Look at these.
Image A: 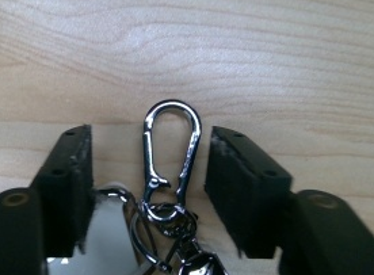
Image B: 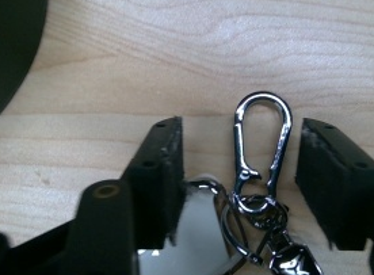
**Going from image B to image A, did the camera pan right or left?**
Right.

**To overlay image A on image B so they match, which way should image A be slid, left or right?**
Right.

